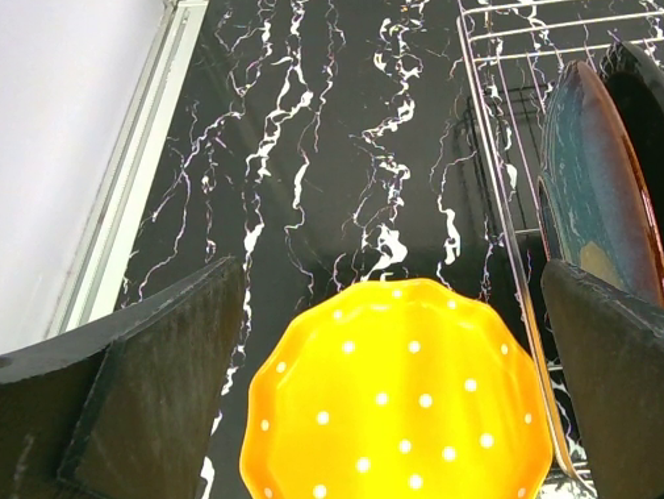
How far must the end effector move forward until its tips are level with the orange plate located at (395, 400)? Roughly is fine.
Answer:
0.04 metres
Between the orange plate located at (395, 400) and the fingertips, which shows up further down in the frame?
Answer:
the orange plate located at (395, 400)
